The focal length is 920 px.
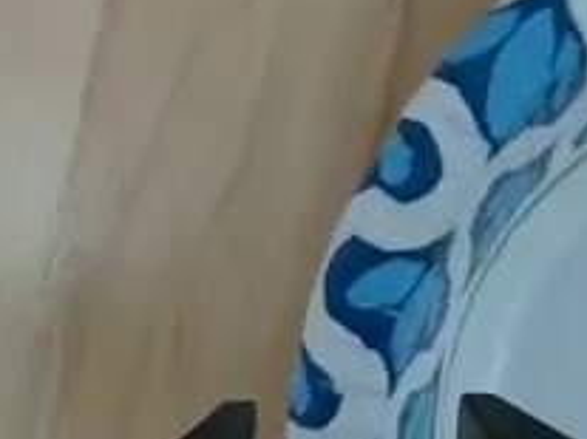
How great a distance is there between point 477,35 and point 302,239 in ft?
0.178

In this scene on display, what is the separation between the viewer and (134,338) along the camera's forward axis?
0.167 metres

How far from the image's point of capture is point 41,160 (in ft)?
0.546

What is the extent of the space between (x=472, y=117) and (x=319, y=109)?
0.046 meters

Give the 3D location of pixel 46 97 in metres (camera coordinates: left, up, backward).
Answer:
(0.045, 0.022, -0.166)

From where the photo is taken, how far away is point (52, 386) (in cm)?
16.6

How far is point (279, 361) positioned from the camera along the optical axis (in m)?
0.169

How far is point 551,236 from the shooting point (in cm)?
17.3

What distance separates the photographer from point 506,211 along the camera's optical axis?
0.514 feet

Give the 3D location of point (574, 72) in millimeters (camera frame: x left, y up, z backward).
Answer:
(-39, 20, -132)

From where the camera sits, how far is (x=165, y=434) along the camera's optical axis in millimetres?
168

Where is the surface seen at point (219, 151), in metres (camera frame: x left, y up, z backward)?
(0.014, 0.012, -0.169)

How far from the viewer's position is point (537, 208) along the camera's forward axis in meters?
0.172

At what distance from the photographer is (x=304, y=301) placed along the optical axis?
170 mm

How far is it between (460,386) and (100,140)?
0.263 feet
